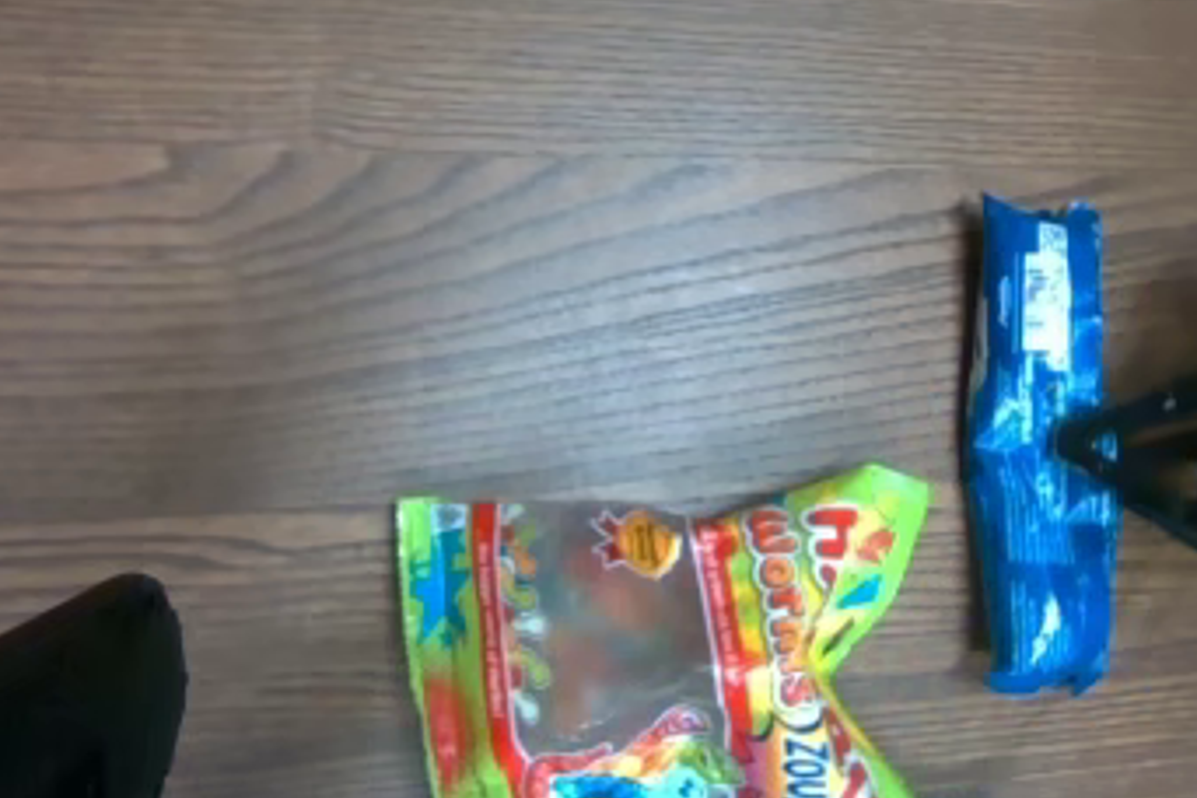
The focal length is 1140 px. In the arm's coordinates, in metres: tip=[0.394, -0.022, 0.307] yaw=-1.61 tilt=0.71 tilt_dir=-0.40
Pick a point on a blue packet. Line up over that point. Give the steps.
Blue packet: pixel (1044, 512)
Spot straight below the gripper: (495, 515)
Error right in the picture ≈ 0.193 m
Error up in the picture ≈ 0.002 m
Picture right, in the arm's axes = (cos(yaw), sin(yaw)) = (cos(-1.61), sin(-1.61)) = (-0.039, -0.999)
Picture up, in the arm's axes = (-sin(yaw), cos(yaw)) = (0.999, -0.039)
Move = error right × picture right + error up × picture up = 0.193 × (-0.039, -0.999) + 0.002 × (0.999, -0.039) = (-0.006, -0.193) m
Target = tip + move = (0.394, -0.022) + (-0.006, -0.193) = (0.388, -0.215) m
Distance to move = √((-0.006)² + (-0.193)²) = 0.193 m
Lined up before the move (within 0.02 m)? 0.193 ≥ 0.02, so no
